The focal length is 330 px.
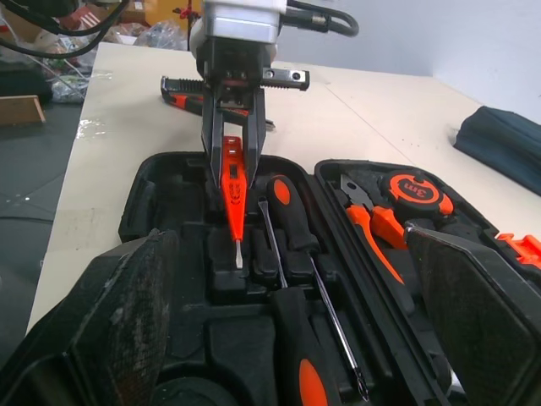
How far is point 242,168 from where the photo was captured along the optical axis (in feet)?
0.80

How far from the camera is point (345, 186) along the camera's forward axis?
1.025 ft

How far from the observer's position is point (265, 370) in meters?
0.16

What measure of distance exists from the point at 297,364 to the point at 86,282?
129 millimetres

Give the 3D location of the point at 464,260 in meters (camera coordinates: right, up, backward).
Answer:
(0.042, -0.012, -0.071)

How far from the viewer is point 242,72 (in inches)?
8.91

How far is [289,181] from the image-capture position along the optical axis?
0.29 m

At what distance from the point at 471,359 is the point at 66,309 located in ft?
0.26

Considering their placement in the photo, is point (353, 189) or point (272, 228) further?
point (353, 189)

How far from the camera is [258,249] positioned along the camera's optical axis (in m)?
0.23

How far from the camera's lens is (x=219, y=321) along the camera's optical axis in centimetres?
18.0

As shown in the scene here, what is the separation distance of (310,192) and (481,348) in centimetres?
22.0

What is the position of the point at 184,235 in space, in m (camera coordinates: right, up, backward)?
(-0.062, -0.023, -0.239)

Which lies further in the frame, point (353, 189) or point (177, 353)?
point (353, 189)

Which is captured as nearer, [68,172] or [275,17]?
[275,17]

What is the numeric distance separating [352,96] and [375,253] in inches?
17.61

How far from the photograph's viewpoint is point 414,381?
0.17 m

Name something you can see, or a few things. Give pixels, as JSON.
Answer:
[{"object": "utility knife", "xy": [178, 92]}]
